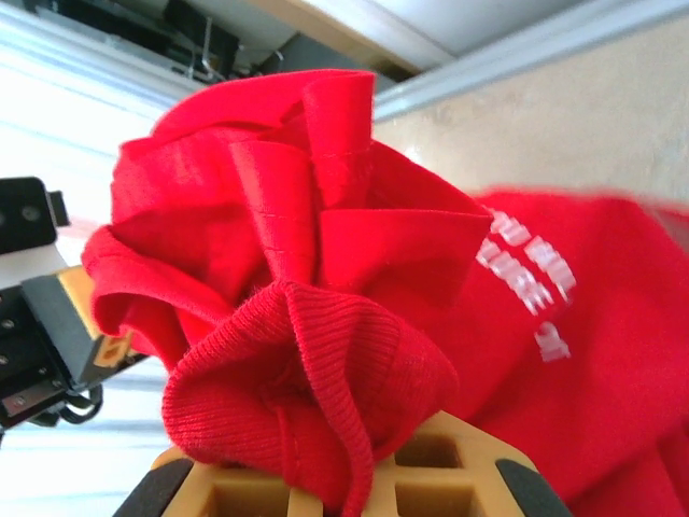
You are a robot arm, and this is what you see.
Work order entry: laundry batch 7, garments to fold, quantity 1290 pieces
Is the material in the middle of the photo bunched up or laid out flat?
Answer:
Bunched up
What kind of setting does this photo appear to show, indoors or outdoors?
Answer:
Indoors
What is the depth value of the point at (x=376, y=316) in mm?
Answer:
61 millimeters.
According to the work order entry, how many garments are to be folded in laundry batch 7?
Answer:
1290 pieces
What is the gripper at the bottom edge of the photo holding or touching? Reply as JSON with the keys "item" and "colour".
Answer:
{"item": "fabric garment", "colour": "red"}
